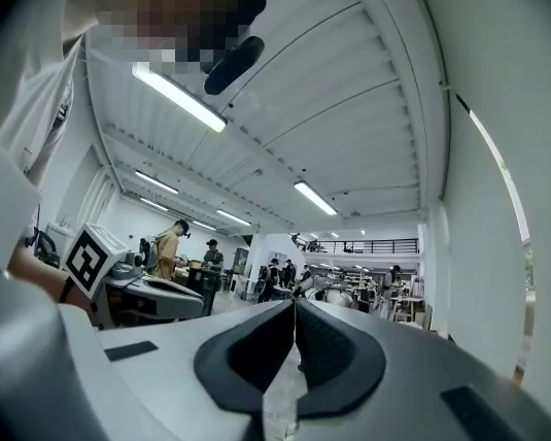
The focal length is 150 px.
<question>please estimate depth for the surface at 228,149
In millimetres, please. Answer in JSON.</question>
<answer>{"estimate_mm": 2474}</answer>
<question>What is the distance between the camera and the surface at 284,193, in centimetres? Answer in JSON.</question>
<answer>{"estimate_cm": 341.6}</answer>
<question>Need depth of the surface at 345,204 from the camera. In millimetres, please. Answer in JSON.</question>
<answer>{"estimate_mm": 3276}</answer>
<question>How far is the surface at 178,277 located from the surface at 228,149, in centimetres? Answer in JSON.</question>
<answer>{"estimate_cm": 258.9}</answer>
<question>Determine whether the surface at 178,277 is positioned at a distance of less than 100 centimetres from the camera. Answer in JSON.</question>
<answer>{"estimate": false}</answer>
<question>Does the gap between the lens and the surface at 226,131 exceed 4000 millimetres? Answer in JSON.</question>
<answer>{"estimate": false}</answer>
